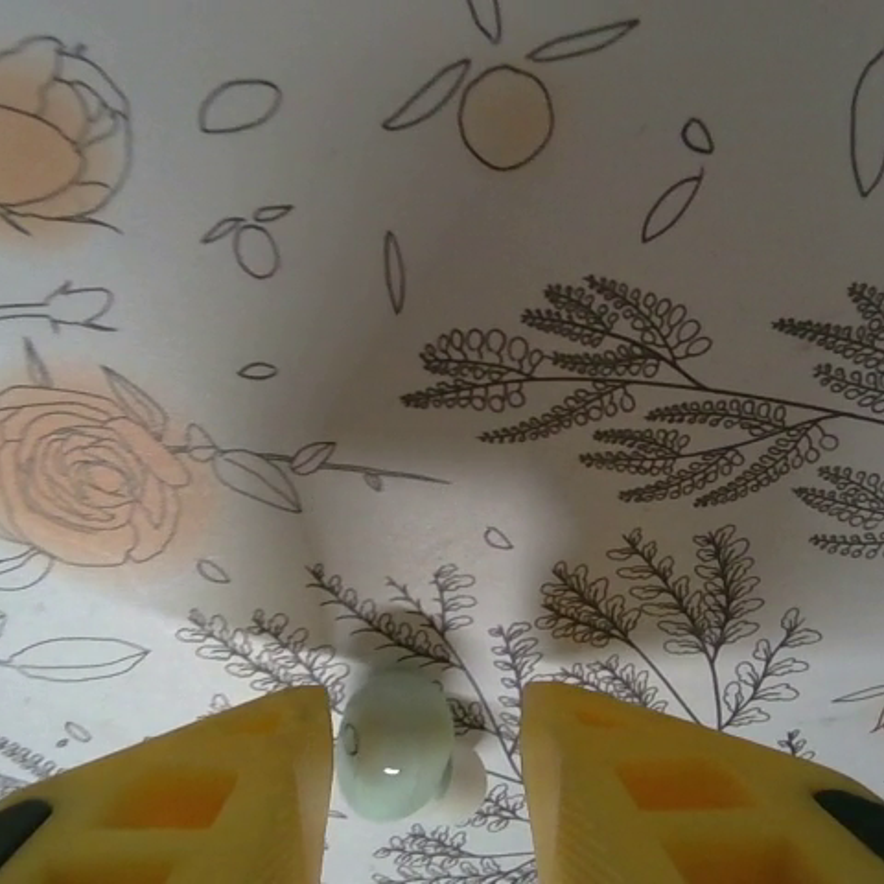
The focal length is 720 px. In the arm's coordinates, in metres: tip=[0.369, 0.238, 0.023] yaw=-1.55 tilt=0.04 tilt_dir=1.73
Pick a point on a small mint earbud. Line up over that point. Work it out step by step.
Small mint earbud: at (396, 743)
Going straight down, the gripper lands at: (427, 715)
Error right in the image ≈ -0.004 m
Error up in the image ≈ -0.002 m
Image right, in the arm's axes = (cos(yaw), sin(yaw)) = (cos(-1.55), sin(-1.55)) = (0.021, -1.000)
Image up, in the arm's axes = (-sin(yaw), cos(yaw)) = (1.000, 0.021)
Move = error right × image right + error up × image up = -0.004 × (0.021, -1.000) + (-0.002) × (1.000, 0.021) = (-0.002, 0.004) m
Target = tip + move = (0.369, 0.238) + (-0.002, 0.004) = (0.367, 0.242) m
Distance to move = √((-0.002)² + 0.004²) = 0.004 m
Lined up already (within 0.02 m)? 0.004 < 0.02, so yes
